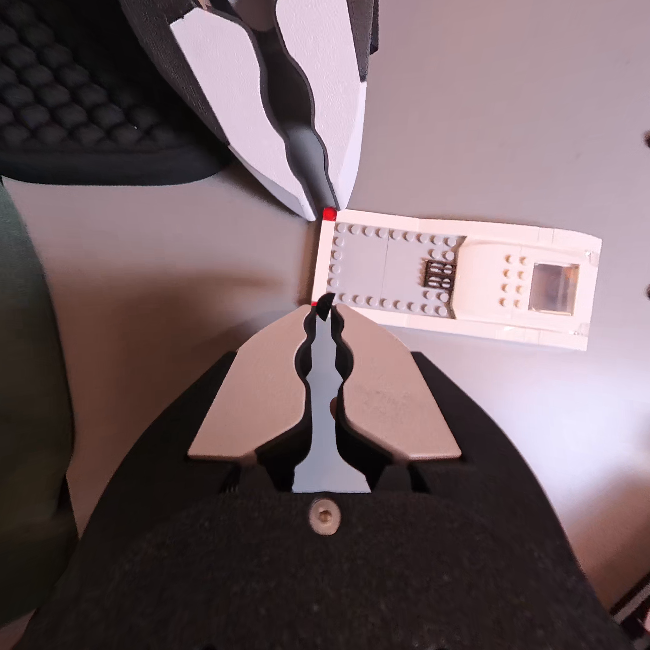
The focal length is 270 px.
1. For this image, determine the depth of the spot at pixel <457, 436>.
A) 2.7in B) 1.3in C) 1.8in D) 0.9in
A
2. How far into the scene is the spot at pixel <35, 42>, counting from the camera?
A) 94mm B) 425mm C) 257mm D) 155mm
D
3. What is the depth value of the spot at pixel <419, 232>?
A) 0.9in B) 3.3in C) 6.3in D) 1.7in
C
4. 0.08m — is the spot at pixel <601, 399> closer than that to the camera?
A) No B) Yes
A
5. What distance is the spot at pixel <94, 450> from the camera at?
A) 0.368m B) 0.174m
B
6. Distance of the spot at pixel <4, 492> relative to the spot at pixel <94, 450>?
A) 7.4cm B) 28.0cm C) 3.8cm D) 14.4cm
C
